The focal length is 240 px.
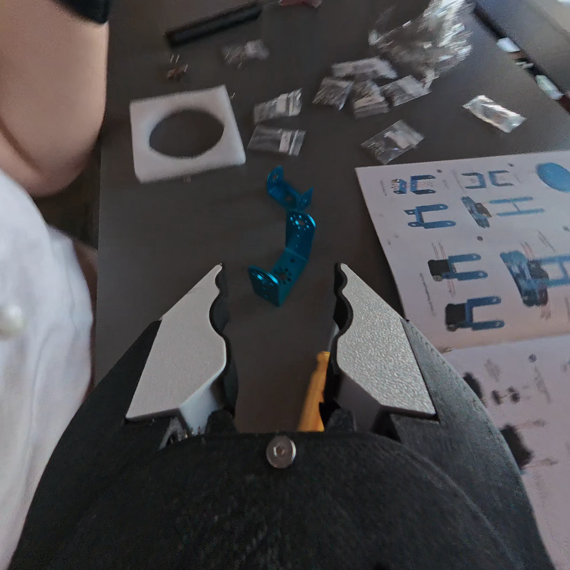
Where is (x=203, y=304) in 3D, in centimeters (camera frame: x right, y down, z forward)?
(-3.4, 0.8, 9.9)

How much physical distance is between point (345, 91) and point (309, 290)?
0.917 feet

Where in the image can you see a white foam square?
(185,166)

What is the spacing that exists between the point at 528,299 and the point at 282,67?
0.402 meters

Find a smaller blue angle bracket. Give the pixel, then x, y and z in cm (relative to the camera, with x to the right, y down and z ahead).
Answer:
[288,191], at (0.4, -10.1, 25.9)

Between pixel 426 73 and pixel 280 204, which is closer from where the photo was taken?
pixel 280 204

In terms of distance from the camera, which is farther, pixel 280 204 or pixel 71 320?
pixel 280 204

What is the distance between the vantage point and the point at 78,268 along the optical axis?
21.2 centimetres

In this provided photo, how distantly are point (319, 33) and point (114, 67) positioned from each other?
0.304m

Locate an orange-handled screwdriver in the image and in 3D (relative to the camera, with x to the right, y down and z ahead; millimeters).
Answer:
(314, 392), at (22, 78, 174)

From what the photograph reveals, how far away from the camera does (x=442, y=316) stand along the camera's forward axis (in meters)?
0.199

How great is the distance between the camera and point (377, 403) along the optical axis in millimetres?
63

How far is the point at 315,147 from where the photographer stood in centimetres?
28.2

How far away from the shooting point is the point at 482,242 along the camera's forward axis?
227mm

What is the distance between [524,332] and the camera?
0.201 m

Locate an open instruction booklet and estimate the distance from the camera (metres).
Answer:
[481, 246], 0.225 metres

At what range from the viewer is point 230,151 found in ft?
0.859

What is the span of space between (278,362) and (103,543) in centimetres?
15.9

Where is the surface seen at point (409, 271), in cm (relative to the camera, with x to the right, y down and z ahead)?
(11.2, -1.2, 21.4)

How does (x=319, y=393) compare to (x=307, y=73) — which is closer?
(x=319, y=393)

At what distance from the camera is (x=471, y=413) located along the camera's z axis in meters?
0.061

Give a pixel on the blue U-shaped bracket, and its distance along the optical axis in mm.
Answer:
(285, 262), 211 mm
